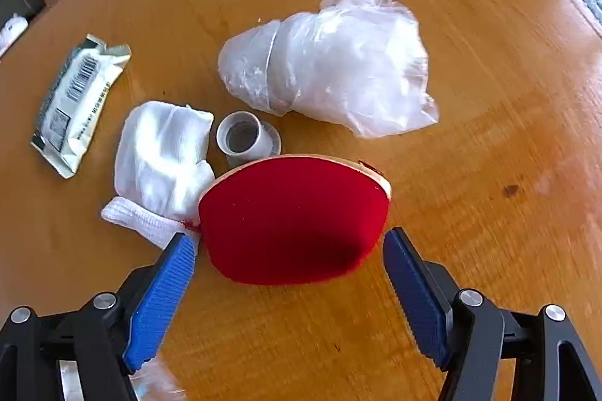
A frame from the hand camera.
Farther one, the barcode or the round wooden table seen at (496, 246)?
Answer: The barcode.
What distance separates the small tape roll from the camera?
Answer: 6.5 inches.
The white sock or the red pouch: which one is farther away from the camera?
Answer: The white sock.
What's the overall length of the red pouch?
Answer: 3.4 inches.
